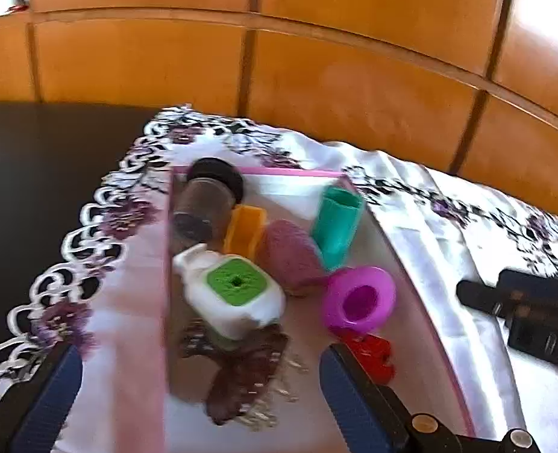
Is the gap between the camera and the dark jar at (209, 199) smaller than 40 cm? Write 1 for yes and 0 for no. -> 1
What's farther from the viewpoint: the magenta funnel at (360, 298) or the brown hair clip at (239, 370)? -> magenta funnel
What's the camera's distance to pixel (216, 381)? I need it in cm. -> 18.7
For this image, is the camera closer to the teal cylinder at (338, 223) or not, when compared with pixel (125, 32)? Write 1 for yes and 0 for no. -> 1
Quick sanity check: pixel (182, 1) more than 80 cm out from the camera? Write 1 for yes and 0 for no. -> 0
closest to cam between pixel (407, 11) and pixel (400, 435)? -> pixel (400, 435)
Pixel (150, 144): less than 82 cm from camera? Write 1 for yes and 0 for no. -> 1
